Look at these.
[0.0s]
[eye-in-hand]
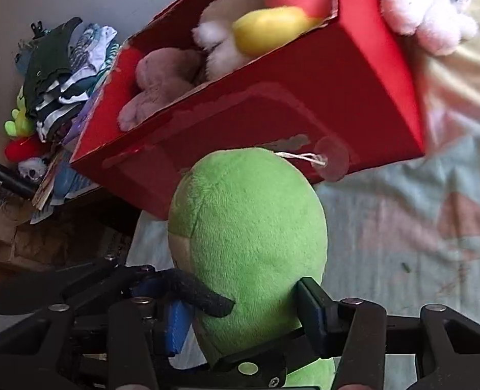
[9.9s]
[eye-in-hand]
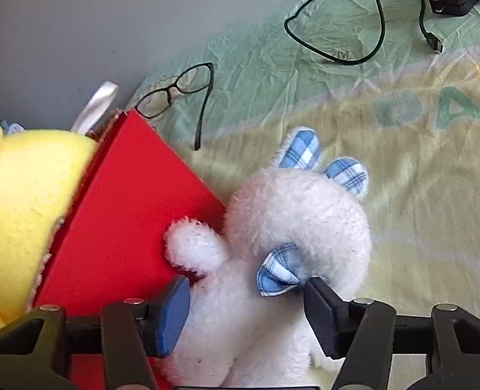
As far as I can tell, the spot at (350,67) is 0.329 meters from the camera.
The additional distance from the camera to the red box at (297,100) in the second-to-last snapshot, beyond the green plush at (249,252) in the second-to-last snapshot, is 0.086 meters.
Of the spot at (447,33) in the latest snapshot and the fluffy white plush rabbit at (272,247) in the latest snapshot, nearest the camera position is the fluffy white plush rabbit at (272,247) in the latest snapshot.
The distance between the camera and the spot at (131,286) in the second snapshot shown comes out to 0.157 meters.
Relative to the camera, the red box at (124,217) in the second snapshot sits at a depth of 0.163 meters.
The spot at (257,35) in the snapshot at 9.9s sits 0.494 meters from the camera.
